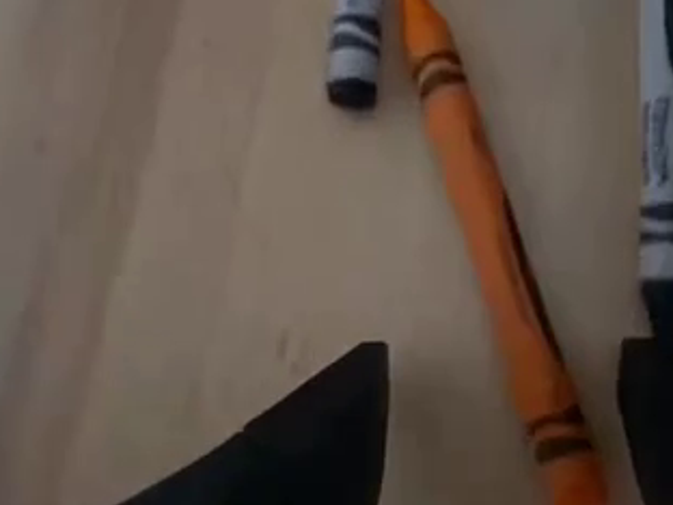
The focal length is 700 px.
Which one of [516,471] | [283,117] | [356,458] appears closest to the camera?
[356,458]

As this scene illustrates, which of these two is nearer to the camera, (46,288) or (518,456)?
(518,456)

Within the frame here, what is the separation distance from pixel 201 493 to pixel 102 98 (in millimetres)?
91

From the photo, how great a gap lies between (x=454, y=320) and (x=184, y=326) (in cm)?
4.5

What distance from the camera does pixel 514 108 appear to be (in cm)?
11.6

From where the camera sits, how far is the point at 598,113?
0.11 meters

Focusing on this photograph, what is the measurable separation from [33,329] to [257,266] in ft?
0.13

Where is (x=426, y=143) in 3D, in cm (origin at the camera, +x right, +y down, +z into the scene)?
(1.5, -1.9, 11.9)

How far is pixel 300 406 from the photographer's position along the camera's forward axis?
0.08 meters

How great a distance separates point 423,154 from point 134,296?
0.05m

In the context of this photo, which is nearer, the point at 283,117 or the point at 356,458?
the point at 356,458

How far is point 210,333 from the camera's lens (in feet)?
0.39

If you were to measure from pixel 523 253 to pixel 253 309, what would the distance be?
0.148ft

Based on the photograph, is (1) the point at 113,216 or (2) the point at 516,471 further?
(1) the point at 113,216

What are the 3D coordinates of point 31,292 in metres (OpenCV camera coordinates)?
(-0.051, 0.007, 0.129)

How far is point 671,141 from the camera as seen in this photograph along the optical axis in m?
0.10

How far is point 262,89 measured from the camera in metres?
0.13

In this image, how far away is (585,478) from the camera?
3.83 inches

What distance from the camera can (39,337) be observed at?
127 millimetres

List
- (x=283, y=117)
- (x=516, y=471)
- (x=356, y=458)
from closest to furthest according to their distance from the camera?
(x=356, y=458)
(x=516, y=471)
(x=283, y=117)

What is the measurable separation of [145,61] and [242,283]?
0.04 meters

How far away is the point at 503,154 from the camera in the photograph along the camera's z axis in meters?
0.12

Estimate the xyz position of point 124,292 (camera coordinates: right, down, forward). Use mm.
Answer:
(-35, 7, 125)
